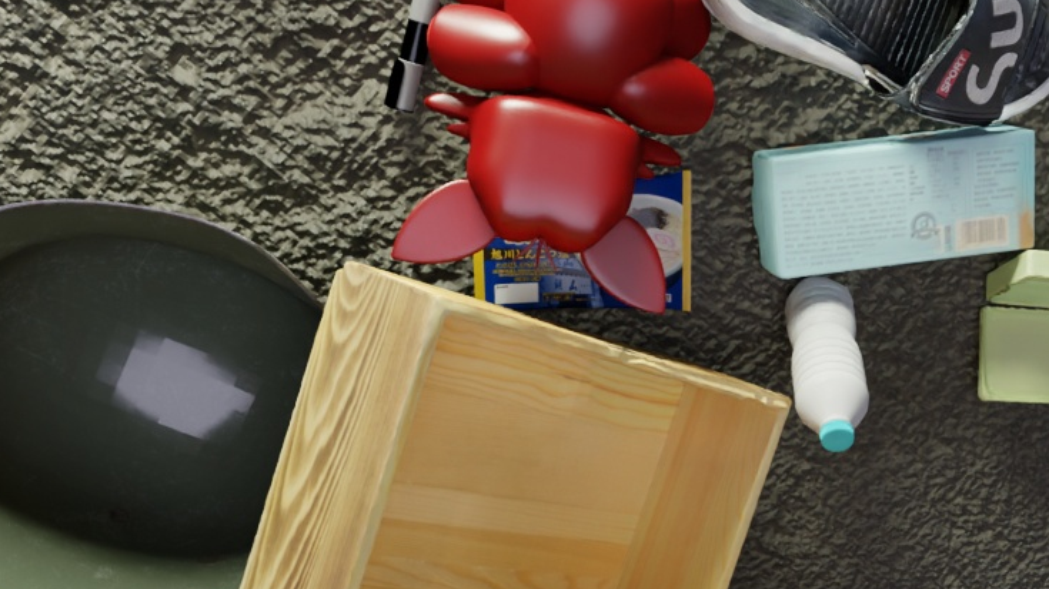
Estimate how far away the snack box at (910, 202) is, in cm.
82.3
